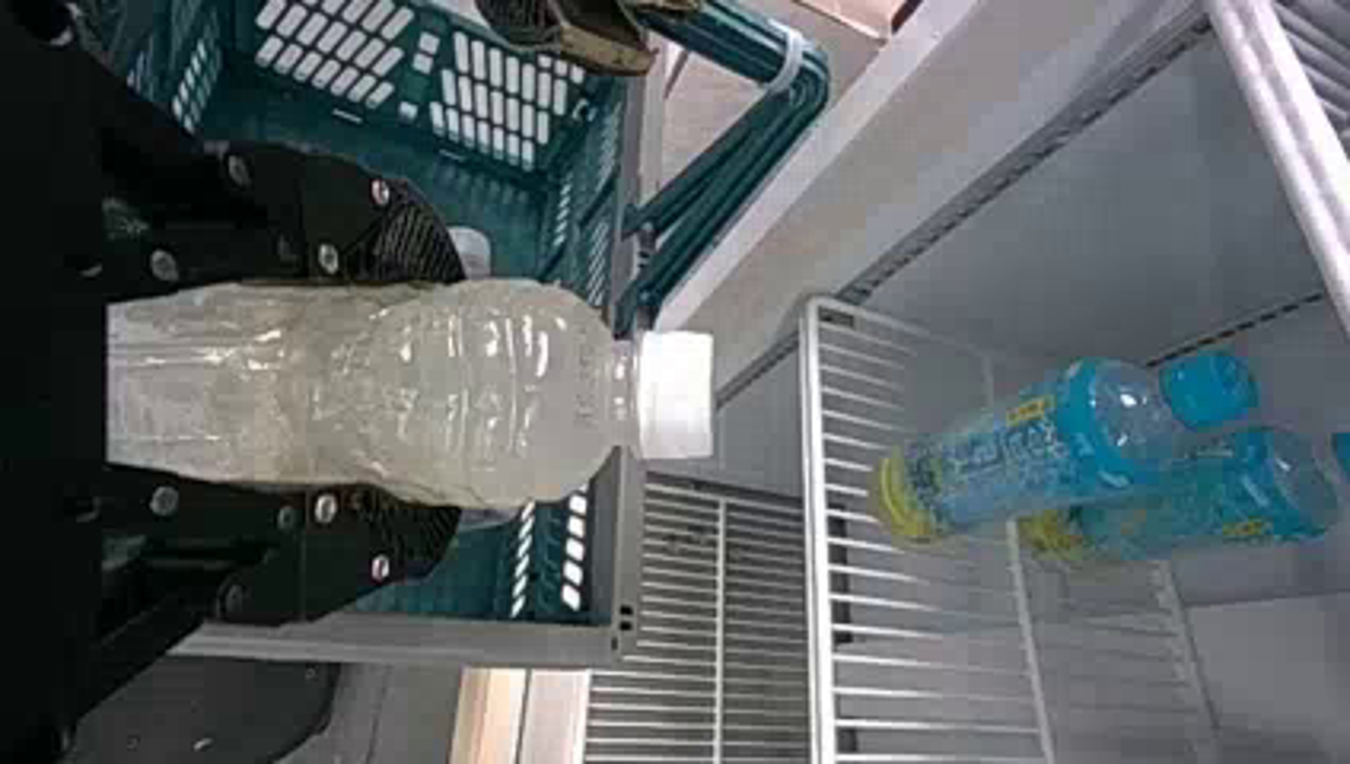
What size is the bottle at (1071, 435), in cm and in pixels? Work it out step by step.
Physical size: about 20.1 cm
Edges: (874, 479), (1257, 394)
Apparent size = sqrt((1257 - 874)^2 + (479 - 394)^2) = 392 px
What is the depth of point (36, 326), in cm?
8.1
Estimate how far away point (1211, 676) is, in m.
0.508
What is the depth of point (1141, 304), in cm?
49.7
